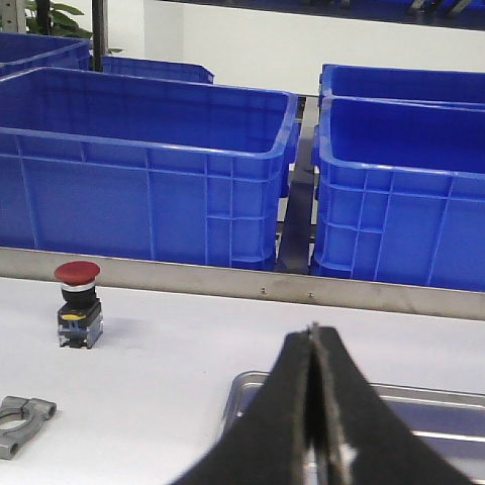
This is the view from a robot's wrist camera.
### How much must you move, and which ways, to put your fingers on the tray near <469, 428>? I need it in inches.
right by 5.1 inches, down by 8.7 inches, forward by 8.9 inches

